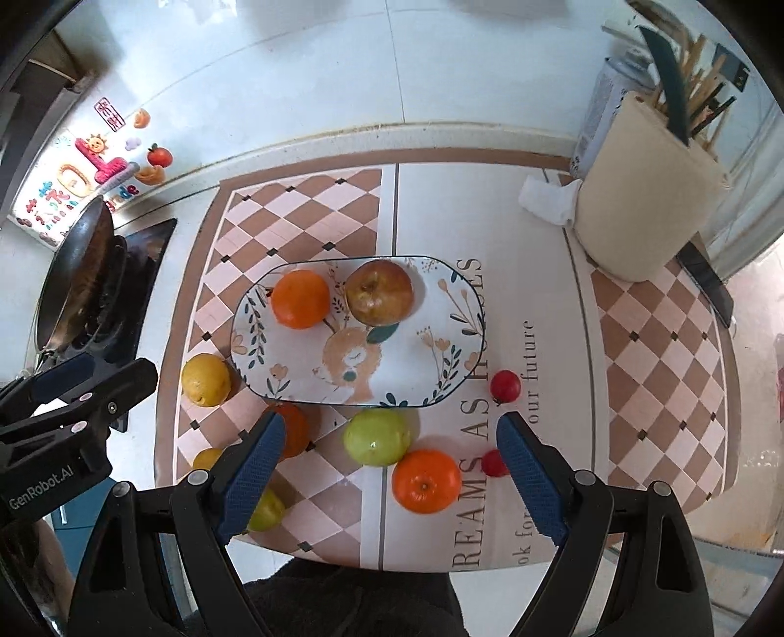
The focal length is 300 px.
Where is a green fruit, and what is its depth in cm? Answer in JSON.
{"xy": [376, 436], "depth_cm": 24.4}
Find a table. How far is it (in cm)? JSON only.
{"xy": [515, 221], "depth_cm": 34.5}
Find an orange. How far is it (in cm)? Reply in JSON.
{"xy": [427, 481], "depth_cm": 23.0}
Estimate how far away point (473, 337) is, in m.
0.28
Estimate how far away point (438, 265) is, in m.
0.31
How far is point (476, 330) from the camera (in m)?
0.28
